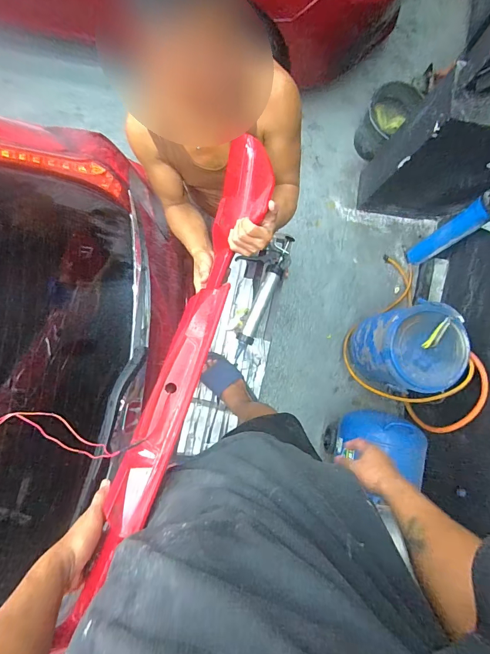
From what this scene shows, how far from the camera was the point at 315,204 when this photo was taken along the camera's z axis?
6.600 feet

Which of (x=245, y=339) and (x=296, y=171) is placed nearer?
(x=296, y=171)

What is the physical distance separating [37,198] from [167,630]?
843 millimetres

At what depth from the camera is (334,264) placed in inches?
80.57

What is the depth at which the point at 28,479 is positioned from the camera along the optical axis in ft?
2.567

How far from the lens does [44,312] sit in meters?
0.764

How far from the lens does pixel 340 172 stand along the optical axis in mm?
2033

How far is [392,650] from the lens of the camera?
0.206 m

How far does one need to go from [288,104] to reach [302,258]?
4.205 ft

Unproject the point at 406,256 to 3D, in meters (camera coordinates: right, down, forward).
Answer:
(0.960, -0.421, 2.050)

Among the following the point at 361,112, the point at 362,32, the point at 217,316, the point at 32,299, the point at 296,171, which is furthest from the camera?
the point at 361,112

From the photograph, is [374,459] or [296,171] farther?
[296,171]

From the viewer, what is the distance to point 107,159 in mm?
903

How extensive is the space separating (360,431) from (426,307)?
63.1 cm

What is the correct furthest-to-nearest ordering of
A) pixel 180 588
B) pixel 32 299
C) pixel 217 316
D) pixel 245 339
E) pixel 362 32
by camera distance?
pixel 362 32, pixel 245 339, pixel 32 299, pixel 217 316, pixel 180 588

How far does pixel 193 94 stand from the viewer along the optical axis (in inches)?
27.22

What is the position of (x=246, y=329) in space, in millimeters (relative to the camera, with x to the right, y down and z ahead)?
(5, 8, 1279)

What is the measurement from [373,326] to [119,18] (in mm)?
1472

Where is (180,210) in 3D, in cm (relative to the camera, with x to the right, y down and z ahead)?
(-17.9, -32.1, 94.9)

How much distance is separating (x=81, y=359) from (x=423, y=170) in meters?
1.791

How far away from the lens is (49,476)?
0.810 meters

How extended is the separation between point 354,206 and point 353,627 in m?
2.187
